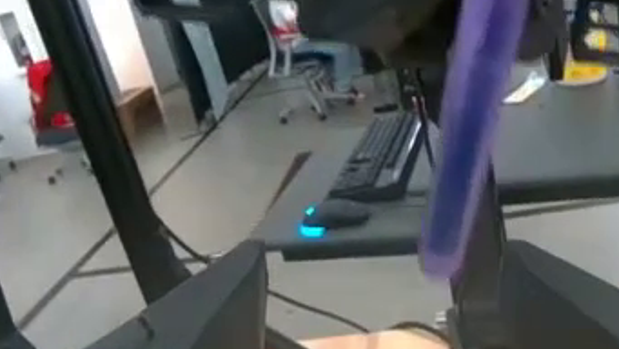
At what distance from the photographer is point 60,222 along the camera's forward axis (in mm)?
4230

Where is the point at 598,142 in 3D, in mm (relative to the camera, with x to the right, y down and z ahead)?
(472, -52, 940)

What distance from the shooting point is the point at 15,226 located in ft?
14.36

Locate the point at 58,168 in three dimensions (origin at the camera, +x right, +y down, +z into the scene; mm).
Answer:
(-2286, -60, 5458)

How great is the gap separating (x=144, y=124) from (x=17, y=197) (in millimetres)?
1389

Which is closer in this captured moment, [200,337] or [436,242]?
[200,337]

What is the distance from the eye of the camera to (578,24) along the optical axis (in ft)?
0.67

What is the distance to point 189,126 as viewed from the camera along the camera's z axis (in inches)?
231.37

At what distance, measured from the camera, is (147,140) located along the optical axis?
5718 mm

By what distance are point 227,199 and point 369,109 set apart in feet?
5.21

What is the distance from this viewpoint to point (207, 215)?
12.211ft

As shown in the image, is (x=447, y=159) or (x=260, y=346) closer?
(x=260, y=346)

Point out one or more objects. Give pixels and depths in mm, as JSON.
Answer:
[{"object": "purple marker", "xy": [478, 64], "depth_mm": 117}]

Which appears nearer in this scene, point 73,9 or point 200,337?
point 200,337

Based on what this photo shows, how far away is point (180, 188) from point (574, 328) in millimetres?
4359

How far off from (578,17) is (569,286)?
0.15 metres

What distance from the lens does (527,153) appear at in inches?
38.15

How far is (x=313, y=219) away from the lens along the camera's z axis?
1.08 meters
